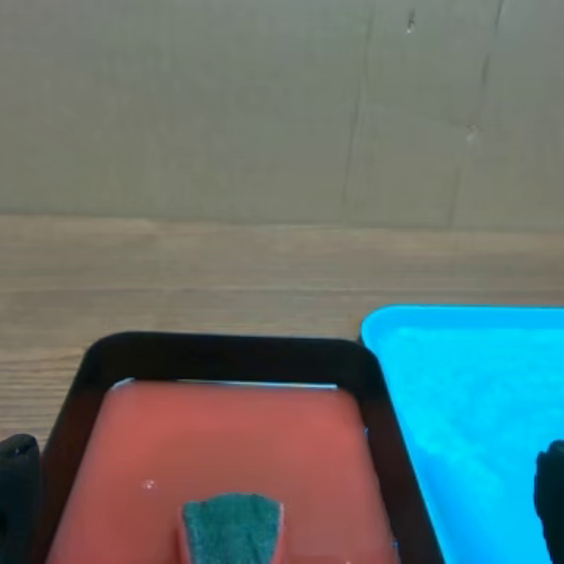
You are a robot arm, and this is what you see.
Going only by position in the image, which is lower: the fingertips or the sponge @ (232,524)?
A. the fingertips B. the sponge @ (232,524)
B. the sponge @ (232,524)
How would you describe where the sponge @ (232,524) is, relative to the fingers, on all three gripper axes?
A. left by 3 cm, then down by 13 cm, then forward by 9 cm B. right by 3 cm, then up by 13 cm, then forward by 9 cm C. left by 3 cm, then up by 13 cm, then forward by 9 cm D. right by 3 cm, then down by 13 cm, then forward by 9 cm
A. left by 3 cm, then down by 13 cm, then forward by 9 cm
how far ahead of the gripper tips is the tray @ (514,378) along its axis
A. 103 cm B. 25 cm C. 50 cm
B. 25 cm
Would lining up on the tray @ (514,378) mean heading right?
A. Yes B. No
A. Yes
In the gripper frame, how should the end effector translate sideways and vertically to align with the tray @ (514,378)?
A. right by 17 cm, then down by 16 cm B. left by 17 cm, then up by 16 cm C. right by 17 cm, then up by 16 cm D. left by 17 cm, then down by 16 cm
A. right by 17 cm, then down by 16 cm
